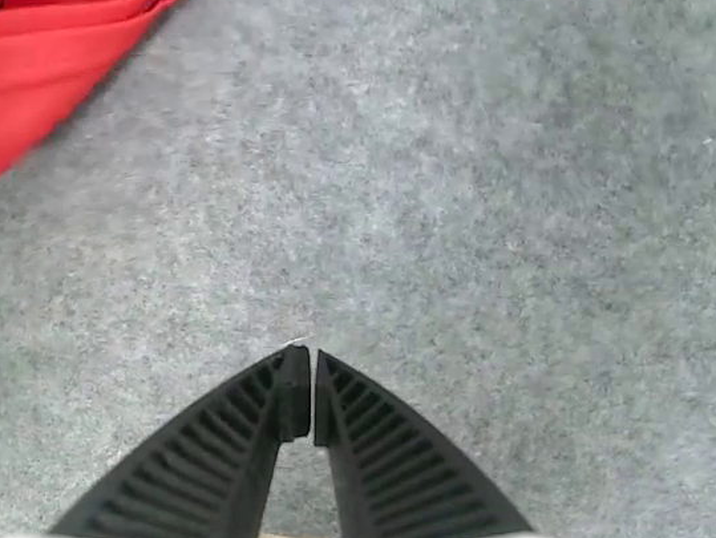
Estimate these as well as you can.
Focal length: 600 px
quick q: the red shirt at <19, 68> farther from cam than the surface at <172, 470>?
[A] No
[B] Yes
[B]
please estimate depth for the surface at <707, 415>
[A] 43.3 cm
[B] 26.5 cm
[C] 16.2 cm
[B]
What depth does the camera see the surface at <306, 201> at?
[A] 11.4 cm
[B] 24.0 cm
[B]
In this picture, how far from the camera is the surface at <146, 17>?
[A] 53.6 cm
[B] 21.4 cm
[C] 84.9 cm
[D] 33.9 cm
[B]
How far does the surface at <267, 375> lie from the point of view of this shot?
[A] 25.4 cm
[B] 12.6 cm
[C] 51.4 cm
[B]
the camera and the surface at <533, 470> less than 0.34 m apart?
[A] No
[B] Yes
[B]
